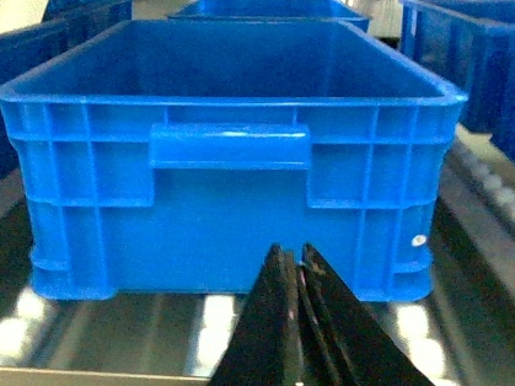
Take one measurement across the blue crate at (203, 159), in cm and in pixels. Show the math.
Physical span ≈ 29.4 cm
Edge pixels: (19, 158), (441, 161)
Apparent span = sqrt((441 - 19)^2 + (161 - 158)^2) = 422 px
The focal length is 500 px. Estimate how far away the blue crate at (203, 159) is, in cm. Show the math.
Depth = focal length * physical span / apparent span = 500 * 29.4 / 422 = 34.8 cm
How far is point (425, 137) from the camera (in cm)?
33.2
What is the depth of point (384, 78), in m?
0.496
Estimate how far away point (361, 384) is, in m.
0.065
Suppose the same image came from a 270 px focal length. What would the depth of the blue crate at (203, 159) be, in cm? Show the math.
Depth = focal length * physical span / apparent span = 270 * 29.4 / 422 = 18.8 cm
